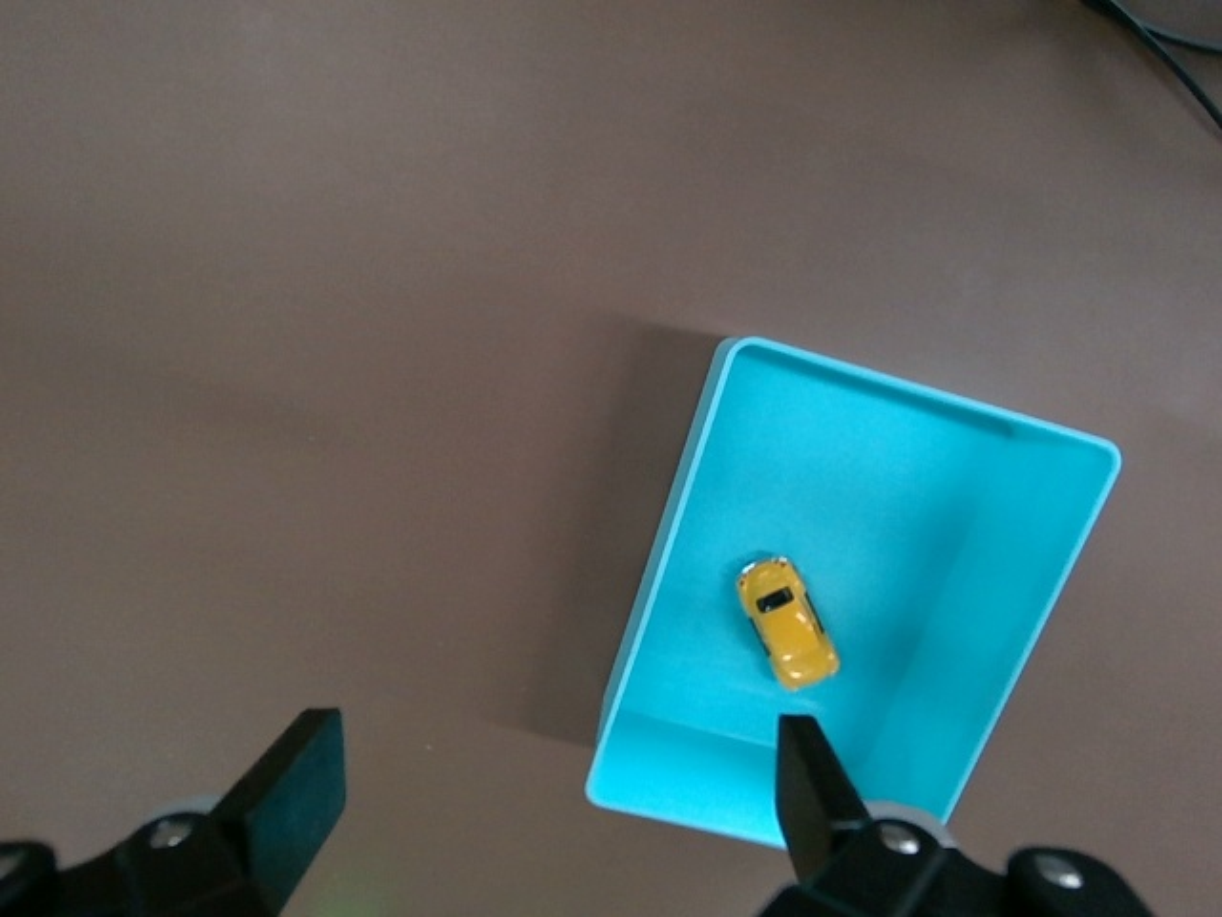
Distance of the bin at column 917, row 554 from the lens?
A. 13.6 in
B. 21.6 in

B

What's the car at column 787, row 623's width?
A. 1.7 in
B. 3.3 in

A

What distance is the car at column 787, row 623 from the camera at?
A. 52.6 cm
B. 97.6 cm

A

